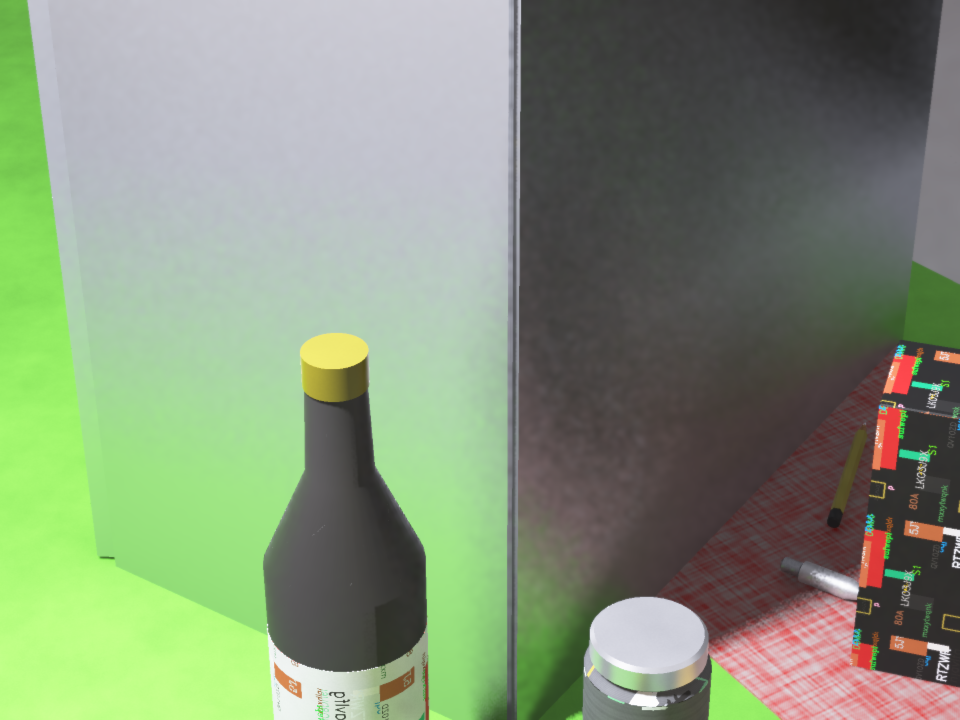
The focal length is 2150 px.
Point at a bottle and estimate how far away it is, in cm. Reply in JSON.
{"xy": [344, 564], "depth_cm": 96.6}
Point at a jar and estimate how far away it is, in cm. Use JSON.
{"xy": [647, 663], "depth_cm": 101.6}
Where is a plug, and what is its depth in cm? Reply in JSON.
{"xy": [821, 578], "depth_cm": 126.8}
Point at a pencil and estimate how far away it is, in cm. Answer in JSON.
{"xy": [847, 477], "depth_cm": 135.9}
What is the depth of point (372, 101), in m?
1.01
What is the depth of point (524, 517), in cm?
109.2
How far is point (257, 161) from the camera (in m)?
1.07
